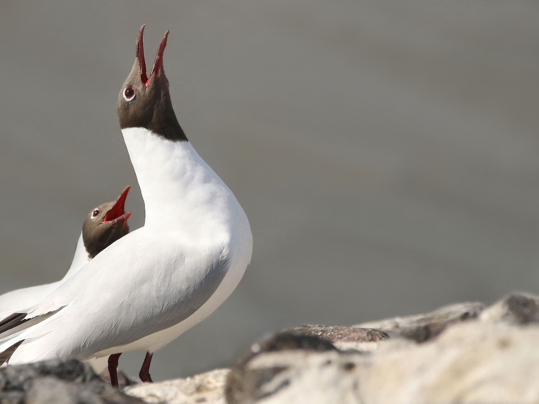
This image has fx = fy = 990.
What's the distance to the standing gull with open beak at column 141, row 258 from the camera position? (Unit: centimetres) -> From where the picture was taken, the standing gull with open beak at column 141, row 258 is about 79.8 centimetres away.
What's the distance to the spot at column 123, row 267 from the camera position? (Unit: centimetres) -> From where the picture was taken, the spot at column 123, row 267 is about 79.5 centimetres away.
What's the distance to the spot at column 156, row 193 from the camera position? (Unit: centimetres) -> From where the picture was taken, the spot at column 156, row 193 is about 86.6 centimetres away.
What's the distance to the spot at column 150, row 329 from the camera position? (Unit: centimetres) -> From where the picture was taken, the spot at column 150, row 329 is about 79.0 centimetres away.
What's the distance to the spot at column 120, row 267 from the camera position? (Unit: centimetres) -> From where the picture was taken, the spot at column 120, row 267 is about 79.6 centimetres away.
